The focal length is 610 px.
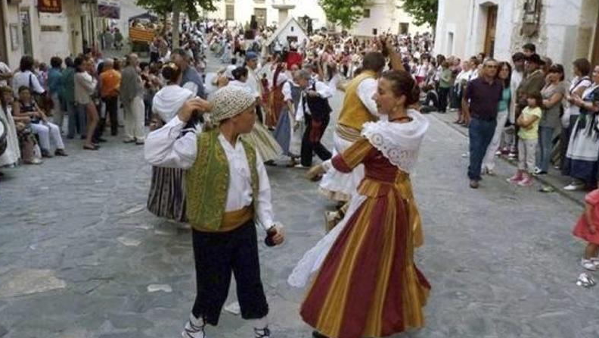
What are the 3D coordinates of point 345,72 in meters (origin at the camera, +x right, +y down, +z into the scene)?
(1.95, -4.11, 25.82)

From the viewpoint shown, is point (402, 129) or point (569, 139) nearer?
point (402, 129)

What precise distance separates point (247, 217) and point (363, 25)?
159ft

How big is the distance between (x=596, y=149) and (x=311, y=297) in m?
5.41

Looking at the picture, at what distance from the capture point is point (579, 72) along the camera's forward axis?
8291 millimetres

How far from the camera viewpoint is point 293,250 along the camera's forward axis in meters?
5.63

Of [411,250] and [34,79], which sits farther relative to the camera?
[34,79]

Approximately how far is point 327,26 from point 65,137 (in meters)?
43.2

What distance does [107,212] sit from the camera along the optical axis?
22.0 ft

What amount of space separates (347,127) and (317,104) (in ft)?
8.92

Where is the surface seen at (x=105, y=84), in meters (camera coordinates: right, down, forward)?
(-3.54, -1.54, 11.12)

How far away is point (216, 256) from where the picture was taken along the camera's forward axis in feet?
11.5

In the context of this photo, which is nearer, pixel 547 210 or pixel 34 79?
pixel 547 210

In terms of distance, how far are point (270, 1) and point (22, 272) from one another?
57.7 m

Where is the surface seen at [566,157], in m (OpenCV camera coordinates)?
(3.57, -0.16, 8.05)

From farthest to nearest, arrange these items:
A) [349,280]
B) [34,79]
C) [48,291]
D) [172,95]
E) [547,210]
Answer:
1. [34,79]
2. [547,210]
3. [172,95]
4. [48,291]
5. [349,280]

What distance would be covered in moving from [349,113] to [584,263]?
2.51 m

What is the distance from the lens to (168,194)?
5973mm

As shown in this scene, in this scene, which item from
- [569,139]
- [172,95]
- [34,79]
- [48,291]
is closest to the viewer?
[48,291]

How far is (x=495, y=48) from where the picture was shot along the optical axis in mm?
14570

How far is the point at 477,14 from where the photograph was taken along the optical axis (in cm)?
1635

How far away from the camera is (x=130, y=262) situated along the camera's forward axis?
5270 mm

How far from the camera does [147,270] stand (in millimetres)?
5095
